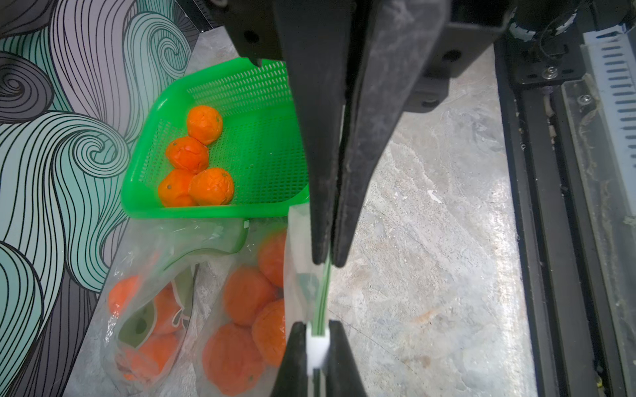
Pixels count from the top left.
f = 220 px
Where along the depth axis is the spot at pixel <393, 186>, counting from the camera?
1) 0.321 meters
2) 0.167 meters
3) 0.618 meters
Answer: 1) 0.321 meters
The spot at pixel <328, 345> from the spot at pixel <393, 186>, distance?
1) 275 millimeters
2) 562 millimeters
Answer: 1) 275 millimeters
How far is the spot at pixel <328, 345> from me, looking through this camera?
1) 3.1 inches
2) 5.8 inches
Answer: 1) 3.1 inches
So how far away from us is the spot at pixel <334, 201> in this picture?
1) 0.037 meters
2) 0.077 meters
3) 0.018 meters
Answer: 2) 0.077 meters
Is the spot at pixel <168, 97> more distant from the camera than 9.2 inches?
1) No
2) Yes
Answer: 2) Yes
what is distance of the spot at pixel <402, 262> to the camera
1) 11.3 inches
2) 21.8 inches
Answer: 1) 11.3 inches
